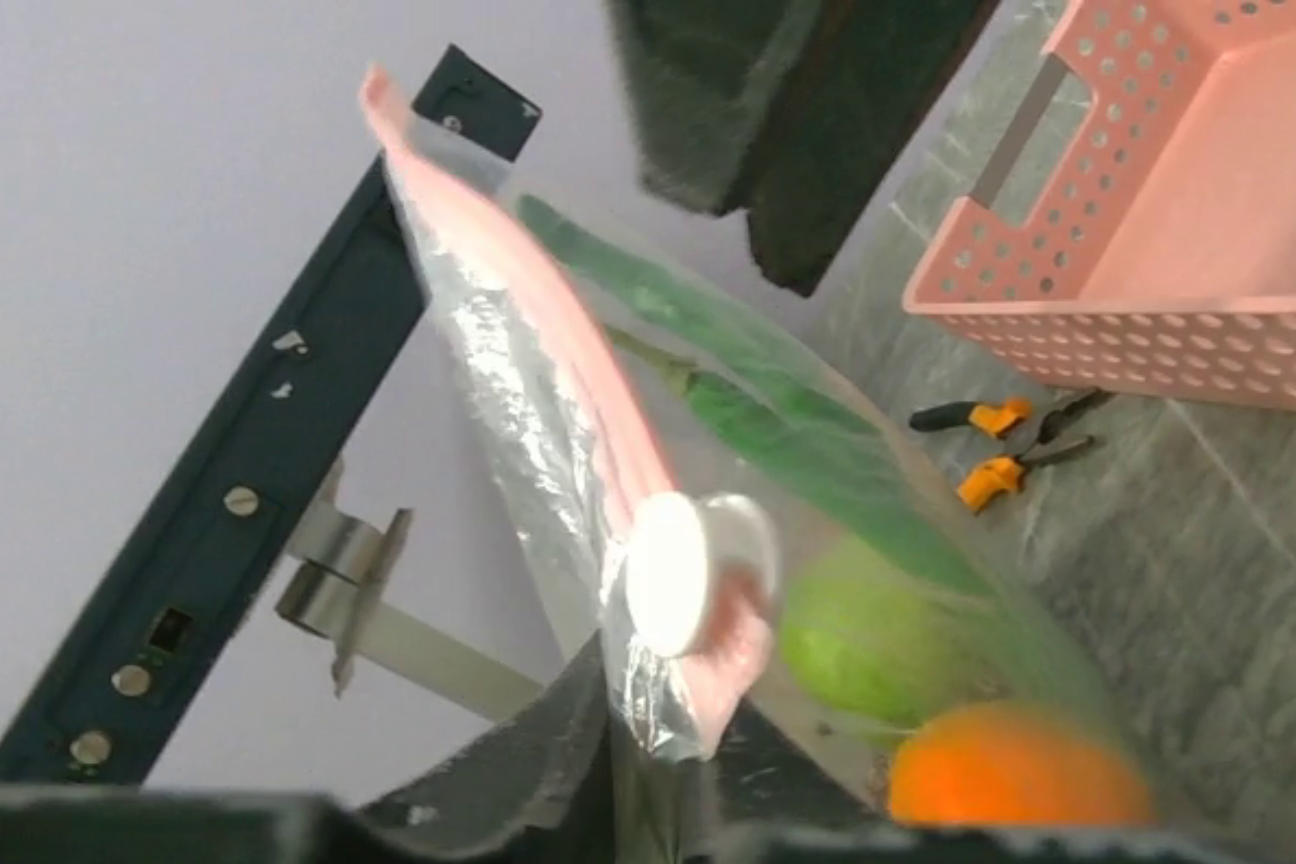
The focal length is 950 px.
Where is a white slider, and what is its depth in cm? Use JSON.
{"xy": [697, 540], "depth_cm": 8.9}
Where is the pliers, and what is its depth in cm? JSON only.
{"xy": [1024, 424], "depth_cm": 45.1}
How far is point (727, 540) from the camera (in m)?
0.088
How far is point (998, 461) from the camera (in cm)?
44.8
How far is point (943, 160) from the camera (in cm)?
68.8
